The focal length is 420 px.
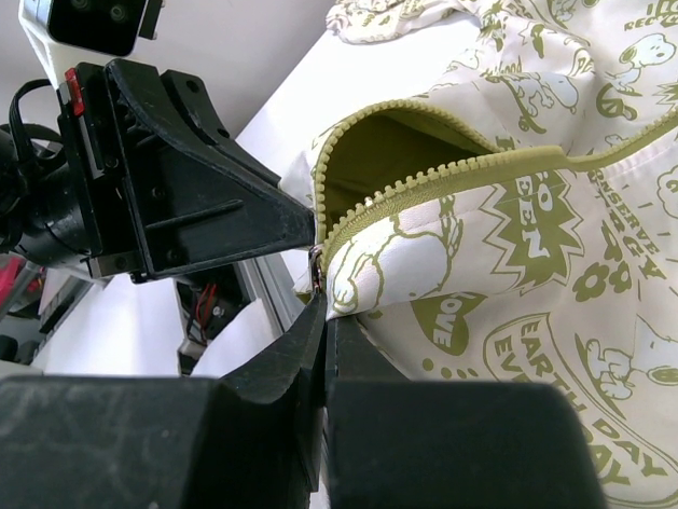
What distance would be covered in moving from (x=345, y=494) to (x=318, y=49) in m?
0.688

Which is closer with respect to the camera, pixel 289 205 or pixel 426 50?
pixel 289 205

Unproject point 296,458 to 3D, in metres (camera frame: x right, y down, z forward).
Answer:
(-0.006, 0.030, 0.061)

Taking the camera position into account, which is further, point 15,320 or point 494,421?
point 15,320

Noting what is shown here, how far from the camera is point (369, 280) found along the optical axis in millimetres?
121

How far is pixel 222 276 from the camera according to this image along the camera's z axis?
1.720 feet

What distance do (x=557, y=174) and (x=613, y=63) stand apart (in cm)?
21.1

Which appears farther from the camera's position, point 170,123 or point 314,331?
point 170,123

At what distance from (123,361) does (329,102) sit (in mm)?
459

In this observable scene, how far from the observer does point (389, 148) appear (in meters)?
0.169

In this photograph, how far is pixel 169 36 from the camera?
2.040ft

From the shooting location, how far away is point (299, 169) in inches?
6.64

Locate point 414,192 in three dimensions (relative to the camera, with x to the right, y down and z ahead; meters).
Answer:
(0.023, -0.019, 0.130)

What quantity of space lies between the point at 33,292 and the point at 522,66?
1.308 meters

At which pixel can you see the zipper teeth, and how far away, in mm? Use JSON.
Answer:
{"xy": [445, 173], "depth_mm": 132}

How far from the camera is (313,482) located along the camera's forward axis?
77mm

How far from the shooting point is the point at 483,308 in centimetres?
14.8

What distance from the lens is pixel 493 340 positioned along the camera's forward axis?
0.508 feet
